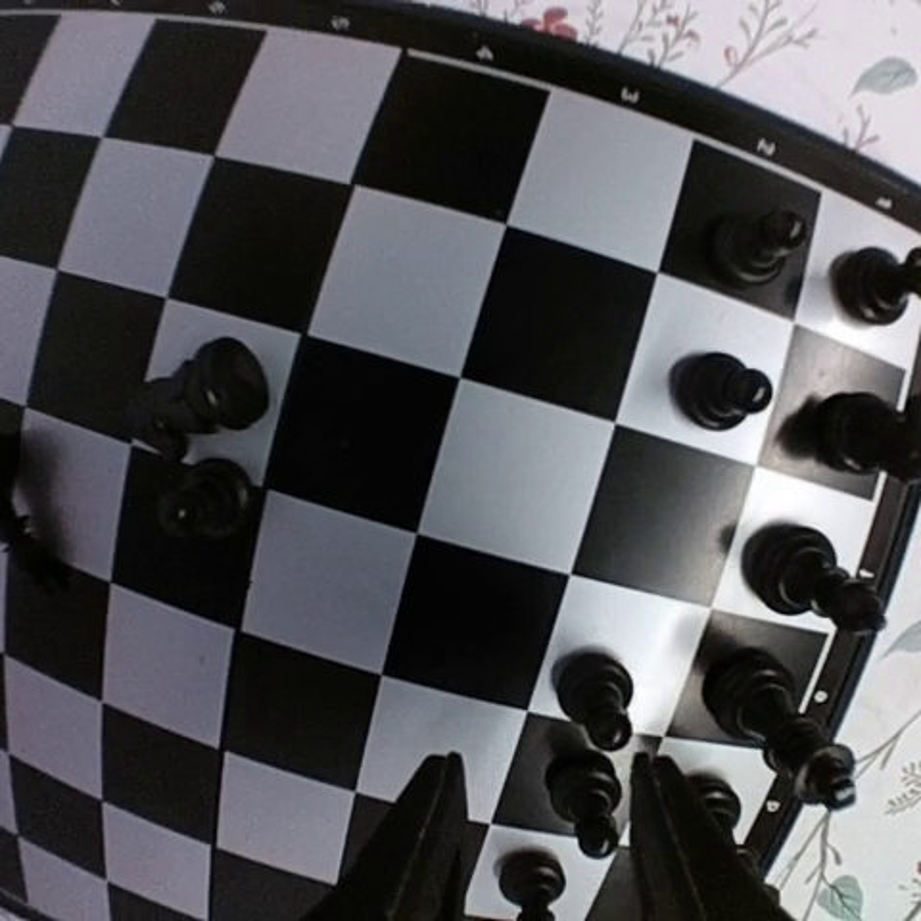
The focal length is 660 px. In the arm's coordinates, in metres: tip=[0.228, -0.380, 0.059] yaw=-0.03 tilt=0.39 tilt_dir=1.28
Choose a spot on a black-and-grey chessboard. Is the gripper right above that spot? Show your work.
Black-and-grey chessboard: at (444, 215)
Going straight down, the gripper lands at: (530, 686)
Gap right in the picture ≈ -0.017 m
Gap up in the picture ≈ 0.096 m
Picture right, in the arm's axes = (cos(yaw), sin(yaw)) = (cos(-0.03), sin(-0.03)) = (1.000, -0.030)
Picture up, in the arm's axes = (-sin(yaw), cos(yaw)) = (0.030, 1.000)
Move = gap right × picture right + gap up × picture up = -0.017 × (1.000, -0.030) + 0.096 × (0.030, 1.000) = (-0.014, 0.097) m
New position = tip + move = (0.228, -0.380) + (-0.014, 0.097) = (0.214, -0.283) m
Length of the move = √((-0.014)² + 0.097²) = 0.098 m
Lined up (within 0.02 m)? 0.098 ≥ 0.02, so no
